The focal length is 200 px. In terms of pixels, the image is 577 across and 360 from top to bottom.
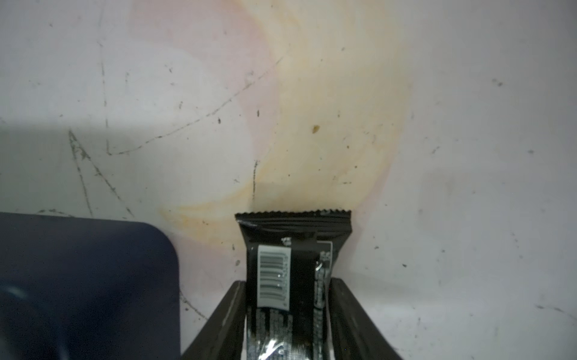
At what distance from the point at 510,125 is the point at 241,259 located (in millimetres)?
141

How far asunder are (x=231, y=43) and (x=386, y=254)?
0.12m

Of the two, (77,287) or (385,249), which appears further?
(385,249)

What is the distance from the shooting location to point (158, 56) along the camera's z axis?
0.10m

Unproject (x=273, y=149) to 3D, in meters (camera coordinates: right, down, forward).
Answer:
(-0.006, -0.013, 0.101)

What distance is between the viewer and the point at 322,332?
86 mm

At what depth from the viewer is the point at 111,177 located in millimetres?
110

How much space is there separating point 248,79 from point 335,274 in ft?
0.33

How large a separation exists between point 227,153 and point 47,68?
107 mm

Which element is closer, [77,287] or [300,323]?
[77,287]

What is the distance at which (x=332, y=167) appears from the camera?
100mm

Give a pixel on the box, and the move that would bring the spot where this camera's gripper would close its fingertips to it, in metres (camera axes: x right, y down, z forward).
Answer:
(77, 280), offset (-0.070, -0.018, -0.028)

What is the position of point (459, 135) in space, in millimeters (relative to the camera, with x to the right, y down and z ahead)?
(80, -18, 93)

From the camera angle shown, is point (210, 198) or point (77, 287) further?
point (210, 198)

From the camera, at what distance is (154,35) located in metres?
0.10

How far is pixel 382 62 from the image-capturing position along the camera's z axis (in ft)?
0.31

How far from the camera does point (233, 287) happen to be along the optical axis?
0.09 metres

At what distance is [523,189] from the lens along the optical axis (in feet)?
0.30

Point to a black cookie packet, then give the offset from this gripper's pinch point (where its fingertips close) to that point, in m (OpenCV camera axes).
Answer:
[293, 243], offset (0.003, -0.023, -0.007)
